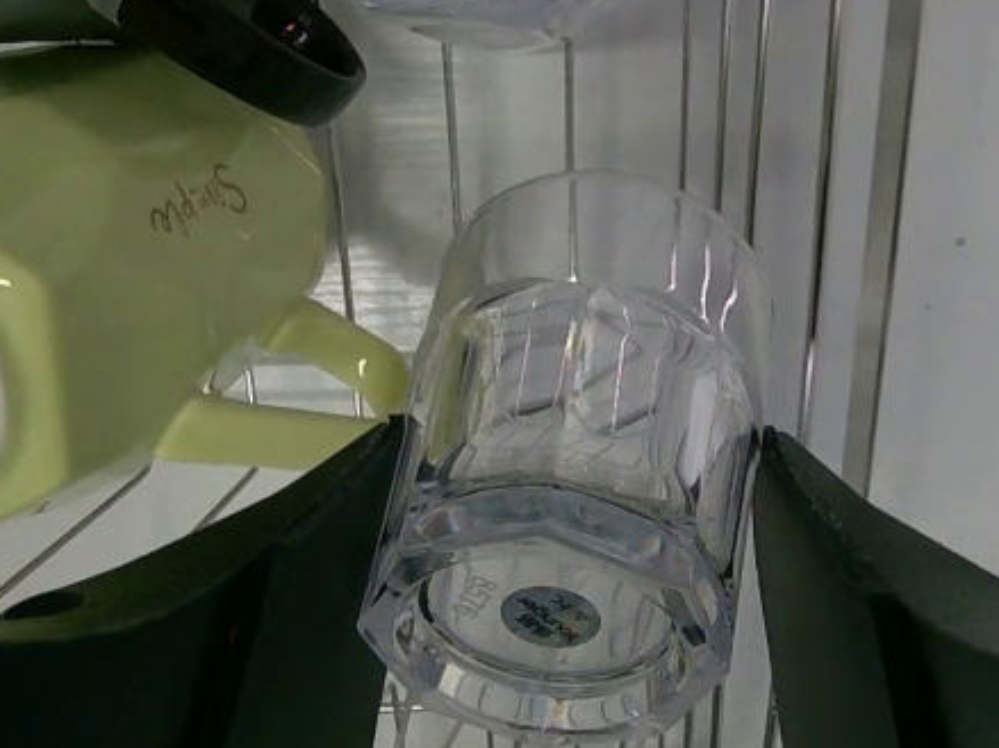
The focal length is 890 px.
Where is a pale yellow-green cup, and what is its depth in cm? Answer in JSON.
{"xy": [110, 226], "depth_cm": 13.8}
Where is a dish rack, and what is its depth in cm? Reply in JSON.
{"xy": [742, 78], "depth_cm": 25.4}
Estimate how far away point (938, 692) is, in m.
0.061
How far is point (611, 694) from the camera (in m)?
0.123
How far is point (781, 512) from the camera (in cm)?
11.6
